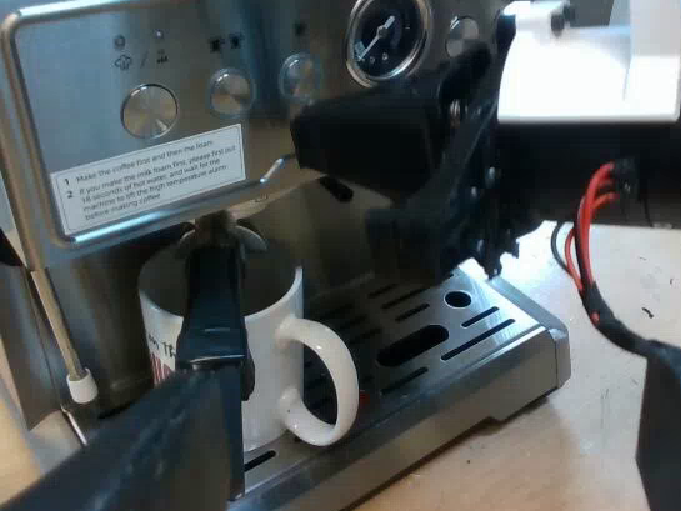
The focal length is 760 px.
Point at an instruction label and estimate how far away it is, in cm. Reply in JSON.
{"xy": [118, 188], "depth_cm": 26.4}
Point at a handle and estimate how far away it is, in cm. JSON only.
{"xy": [315, 335], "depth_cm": 36.6}
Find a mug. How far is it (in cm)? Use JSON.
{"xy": [279, 331], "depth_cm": 37.2}
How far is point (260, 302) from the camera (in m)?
0.371
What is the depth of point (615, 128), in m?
0.216
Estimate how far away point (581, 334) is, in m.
0.597
